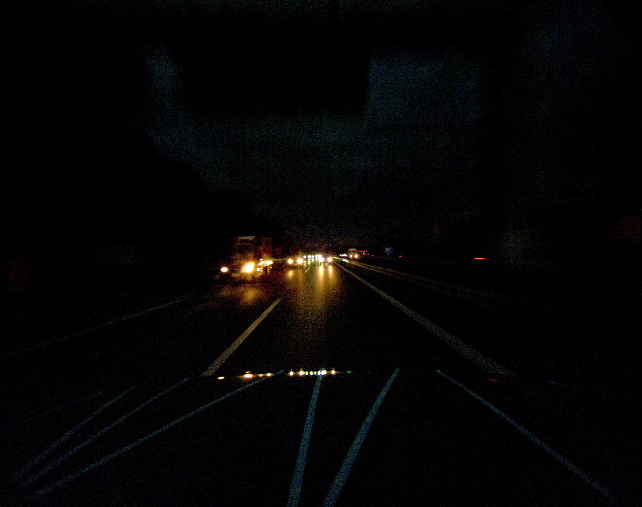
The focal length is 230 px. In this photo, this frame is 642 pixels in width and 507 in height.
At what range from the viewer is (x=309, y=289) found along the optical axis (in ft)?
35.2

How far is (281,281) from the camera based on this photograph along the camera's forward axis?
46.8 ft

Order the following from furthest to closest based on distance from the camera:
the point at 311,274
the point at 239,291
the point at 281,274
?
the point at 281,274 > the point at 311,274 > the point at 239,291

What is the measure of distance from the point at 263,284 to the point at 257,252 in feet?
8.58

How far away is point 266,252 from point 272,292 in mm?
7065

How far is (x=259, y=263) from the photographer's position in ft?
48.3

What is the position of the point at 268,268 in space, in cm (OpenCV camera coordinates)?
(-417, 94, 1739)

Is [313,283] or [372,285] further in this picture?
[313,283]

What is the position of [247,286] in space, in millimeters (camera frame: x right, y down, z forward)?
(-4196, 1675, 12628)

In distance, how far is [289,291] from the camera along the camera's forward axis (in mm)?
10128

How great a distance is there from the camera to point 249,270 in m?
13.5

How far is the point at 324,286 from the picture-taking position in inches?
451

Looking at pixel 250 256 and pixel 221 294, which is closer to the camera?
pixel 221 294

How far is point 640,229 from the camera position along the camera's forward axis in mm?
53536

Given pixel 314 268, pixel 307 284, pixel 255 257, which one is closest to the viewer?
pixel 307 284

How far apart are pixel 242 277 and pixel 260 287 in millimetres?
1931

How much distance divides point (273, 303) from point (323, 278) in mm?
7549

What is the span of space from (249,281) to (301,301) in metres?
7.45

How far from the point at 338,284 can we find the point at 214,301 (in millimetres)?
6100

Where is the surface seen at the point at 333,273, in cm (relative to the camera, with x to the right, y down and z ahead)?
(92, 144, 1812)

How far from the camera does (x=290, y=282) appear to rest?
13564 millimetres

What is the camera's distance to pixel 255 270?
14247 mm

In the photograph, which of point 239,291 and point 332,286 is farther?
point 332,286
